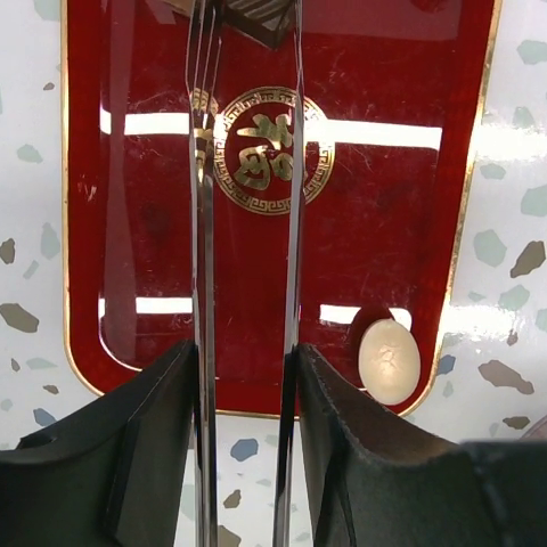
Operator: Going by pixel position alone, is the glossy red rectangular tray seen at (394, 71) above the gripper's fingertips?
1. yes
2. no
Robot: 1
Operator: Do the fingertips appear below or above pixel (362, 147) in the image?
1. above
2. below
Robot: 2
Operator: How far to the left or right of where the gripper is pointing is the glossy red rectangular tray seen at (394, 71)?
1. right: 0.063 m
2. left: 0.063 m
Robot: 1
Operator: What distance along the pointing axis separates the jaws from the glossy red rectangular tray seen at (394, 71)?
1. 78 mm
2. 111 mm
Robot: 2
